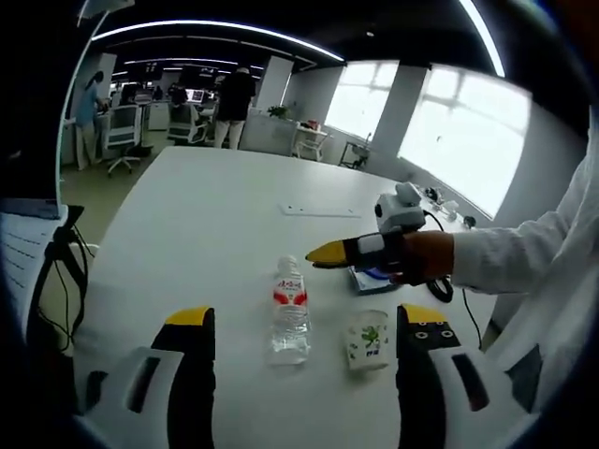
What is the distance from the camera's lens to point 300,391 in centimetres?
17.9

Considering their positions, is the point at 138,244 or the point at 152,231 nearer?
the point at 138,244

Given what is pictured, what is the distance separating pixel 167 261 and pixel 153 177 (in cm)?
38.8

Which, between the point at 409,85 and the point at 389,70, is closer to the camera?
the point at 409,85

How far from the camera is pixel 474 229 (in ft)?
4.274

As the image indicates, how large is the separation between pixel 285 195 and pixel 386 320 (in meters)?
0.484

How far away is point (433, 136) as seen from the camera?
2.170m

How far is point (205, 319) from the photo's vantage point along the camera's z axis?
0.084 m

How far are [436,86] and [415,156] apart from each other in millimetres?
1261

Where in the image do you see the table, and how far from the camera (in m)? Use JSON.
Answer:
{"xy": [215, 215], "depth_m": 0.433}

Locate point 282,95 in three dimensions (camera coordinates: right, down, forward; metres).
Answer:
(-0.712, -3.811, 5.001)

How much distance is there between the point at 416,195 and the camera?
0.268 metres

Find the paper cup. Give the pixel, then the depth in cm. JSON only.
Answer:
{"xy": [367, 340], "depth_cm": 21.7}

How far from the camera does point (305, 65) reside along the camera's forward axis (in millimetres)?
4635

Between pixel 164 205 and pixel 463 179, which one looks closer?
pixel 164 205

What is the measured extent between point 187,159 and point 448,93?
320.4cm

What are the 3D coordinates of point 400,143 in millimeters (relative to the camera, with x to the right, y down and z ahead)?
(1473, -1243, 2656)

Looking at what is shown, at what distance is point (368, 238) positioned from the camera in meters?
0.253

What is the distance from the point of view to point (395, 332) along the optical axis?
0.293 meters
